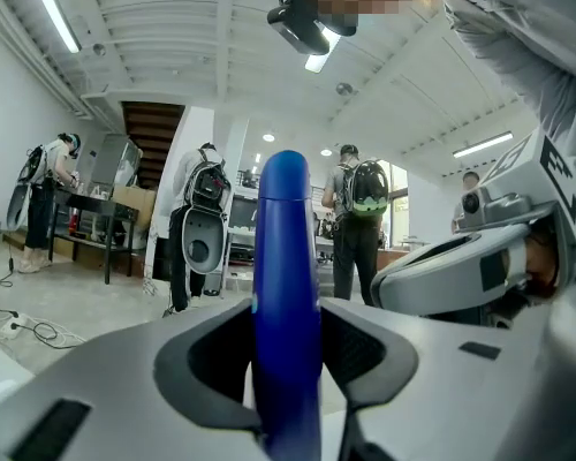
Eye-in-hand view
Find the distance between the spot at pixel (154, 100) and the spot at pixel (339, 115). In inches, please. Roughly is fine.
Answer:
119 in
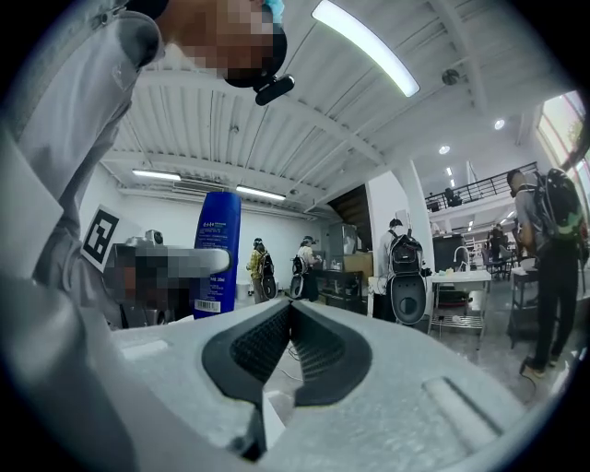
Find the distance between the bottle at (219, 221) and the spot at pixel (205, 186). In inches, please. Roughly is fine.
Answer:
145 in
